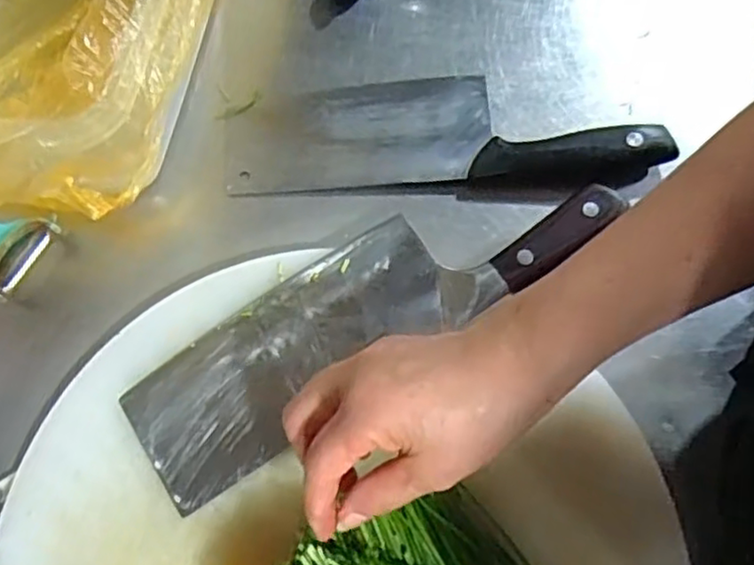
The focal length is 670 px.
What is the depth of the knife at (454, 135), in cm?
45.2
